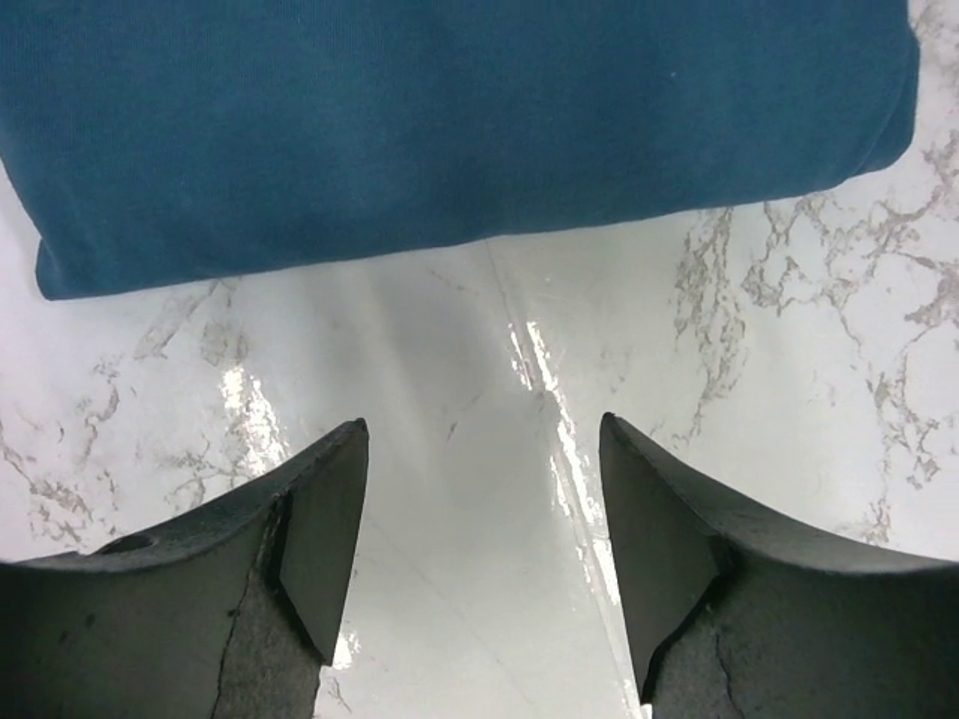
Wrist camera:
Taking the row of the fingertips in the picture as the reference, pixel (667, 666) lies below it.
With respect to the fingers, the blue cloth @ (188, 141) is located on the left.
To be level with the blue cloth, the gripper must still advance 40 mm.
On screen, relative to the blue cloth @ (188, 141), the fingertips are lower.
